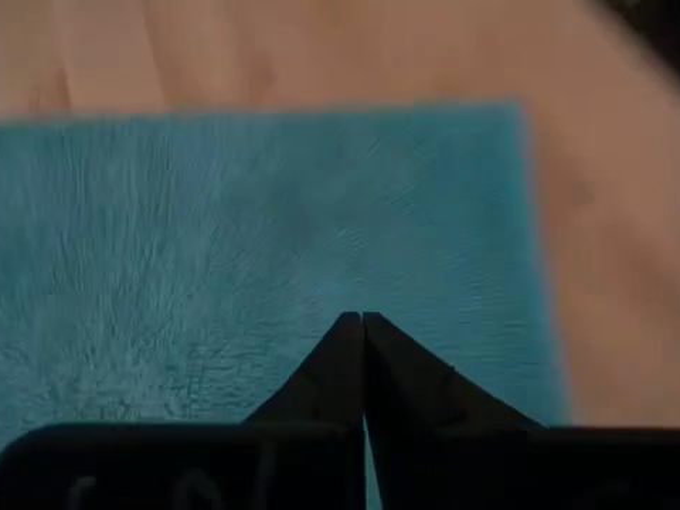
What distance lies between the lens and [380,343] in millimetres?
86

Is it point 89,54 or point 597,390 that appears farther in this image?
point 89,54

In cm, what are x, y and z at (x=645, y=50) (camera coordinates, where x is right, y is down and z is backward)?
(14.0, -9.4, -21.3)

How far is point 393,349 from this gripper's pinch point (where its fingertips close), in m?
0.027

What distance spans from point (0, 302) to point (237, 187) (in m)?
0.102

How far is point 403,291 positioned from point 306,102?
101 mm

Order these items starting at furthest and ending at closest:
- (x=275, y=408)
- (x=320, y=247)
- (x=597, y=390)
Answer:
(x=320, y=247), (x=597, y=390), (x=275, y=408)

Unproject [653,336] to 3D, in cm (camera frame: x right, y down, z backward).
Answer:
(10.5, 2.7, -15.6)

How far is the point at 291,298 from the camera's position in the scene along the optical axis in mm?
168

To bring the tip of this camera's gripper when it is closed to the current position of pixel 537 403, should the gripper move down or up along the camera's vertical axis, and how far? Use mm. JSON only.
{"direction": "down", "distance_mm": 27}

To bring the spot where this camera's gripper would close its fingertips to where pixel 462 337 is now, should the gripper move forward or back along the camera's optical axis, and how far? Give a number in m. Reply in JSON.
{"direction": "forward", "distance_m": 0.049}

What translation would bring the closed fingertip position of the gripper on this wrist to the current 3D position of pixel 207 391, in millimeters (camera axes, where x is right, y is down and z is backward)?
(-52, 26, -44)

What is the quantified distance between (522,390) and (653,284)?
0.208 feet

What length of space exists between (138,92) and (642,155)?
0.226 m

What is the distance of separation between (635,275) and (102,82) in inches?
9.78

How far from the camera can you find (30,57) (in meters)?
0.235

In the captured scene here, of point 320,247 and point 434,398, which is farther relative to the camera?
point 320,247

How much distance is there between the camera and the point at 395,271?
171mm

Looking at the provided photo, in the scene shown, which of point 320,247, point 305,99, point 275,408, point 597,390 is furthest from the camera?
point 305,99

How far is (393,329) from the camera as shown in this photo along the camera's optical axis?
0.095 metres

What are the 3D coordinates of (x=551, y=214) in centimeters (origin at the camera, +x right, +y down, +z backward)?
(8.1, -1.5, -17.8)

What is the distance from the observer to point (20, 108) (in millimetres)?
219

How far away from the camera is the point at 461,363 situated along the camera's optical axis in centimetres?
15.5

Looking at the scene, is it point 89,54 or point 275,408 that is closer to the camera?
point 275,408

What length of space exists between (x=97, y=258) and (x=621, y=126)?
222 millimetres

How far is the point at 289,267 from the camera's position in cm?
17.3

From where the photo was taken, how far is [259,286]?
0.559 feet
